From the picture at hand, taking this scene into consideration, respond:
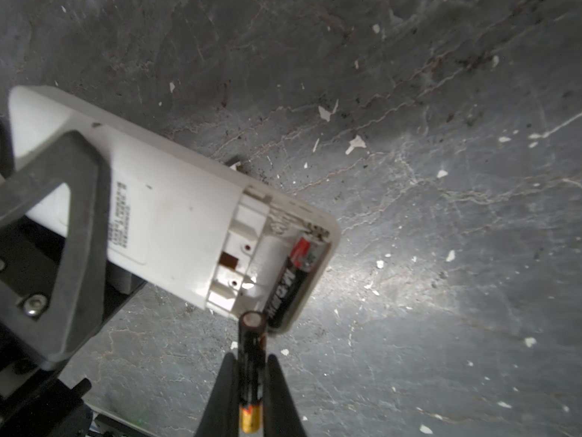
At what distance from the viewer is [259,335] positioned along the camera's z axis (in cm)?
8.4

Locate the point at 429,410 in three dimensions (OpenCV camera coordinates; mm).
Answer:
(98, 129, 196)

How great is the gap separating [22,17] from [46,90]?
22.1 cm

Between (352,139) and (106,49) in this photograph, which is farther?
(106,49)

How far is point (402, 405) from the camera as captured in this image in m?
0.20

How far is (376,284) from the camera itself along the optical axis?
0.581 feet

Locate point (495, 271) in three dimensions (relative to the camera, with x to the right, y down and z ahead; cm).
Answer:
(11.0, 2.7, 15.6)

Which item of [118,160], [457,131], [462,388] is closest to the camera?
[118,160]

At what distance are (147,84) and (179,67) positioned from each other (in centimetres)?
3.2

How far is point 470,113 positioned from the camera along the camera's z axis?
0.14m

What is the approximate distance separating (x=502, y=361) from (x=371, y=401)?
92 mm

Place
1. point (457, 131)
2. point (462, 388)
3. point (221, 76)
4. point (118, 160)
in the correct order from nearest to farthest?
point (118, 160), point (457, 131), point (221, 76), point (462, 388)

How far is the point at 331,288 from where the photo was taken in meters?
0.19

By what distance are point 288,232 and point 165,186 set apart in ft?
0.14

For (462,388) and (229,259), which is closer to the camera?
(229,259)

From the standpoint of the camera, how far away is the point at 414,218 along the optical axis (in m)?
0.16

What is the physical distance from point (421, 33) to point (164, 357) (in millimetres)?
355

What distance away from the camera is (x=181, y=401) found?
29.8 centimetres

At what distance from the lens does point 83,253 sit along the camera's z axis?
8.0 cm

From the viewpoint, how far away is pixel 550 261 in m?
0.15

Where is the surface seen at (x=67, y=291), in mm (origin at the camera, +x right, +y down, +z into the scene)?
(-83, 25, 81)

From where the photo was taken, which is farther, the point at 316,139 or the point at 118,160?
the point at 316,139
